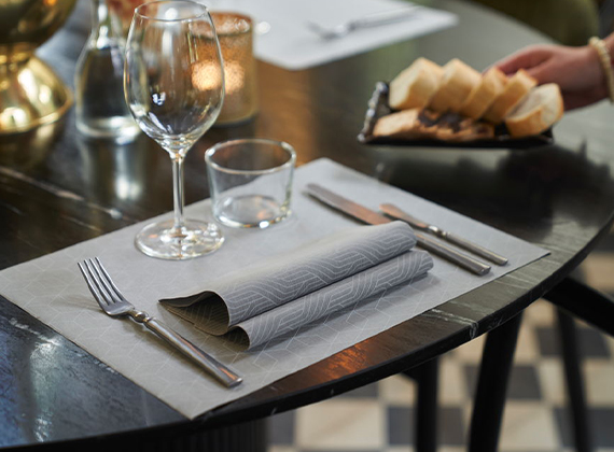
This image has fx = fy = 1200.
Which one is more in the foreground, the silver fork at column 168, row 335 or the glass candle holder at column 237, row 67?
Between the silver fork at column 168, row 335 and the glass candle holder at column 237, row 67, the one closer to the camera is the silver fork.
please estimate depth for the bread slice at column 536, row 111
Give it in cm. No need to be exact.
The camera is separated from the bread slice at column 536, row 111 by 107 centimetres.
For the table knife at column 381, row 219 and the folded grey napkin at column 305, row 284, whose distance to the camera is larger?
Seen from the camera, of the table knife at column 381, row 219 and the folded grey napkin at column 305, row 284 the further one is the table knife.
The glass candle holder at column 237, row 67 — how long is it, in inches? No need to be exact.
Tip to tip, the glass candle holder at column 237, row 67 measures about 4 inches.
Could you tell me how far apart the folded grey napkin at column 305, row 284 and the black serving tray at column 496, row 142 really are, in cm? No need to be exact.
Between the folded grey napkin at column 305, row 284 and the black serving tray at column 496, row 142, the distance is 32 centimetres.
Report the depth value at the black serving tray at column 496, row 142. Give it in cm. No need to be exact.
The estimated depth of the black serving tray at column 496, row 142 from the camera is 109 centimetres.
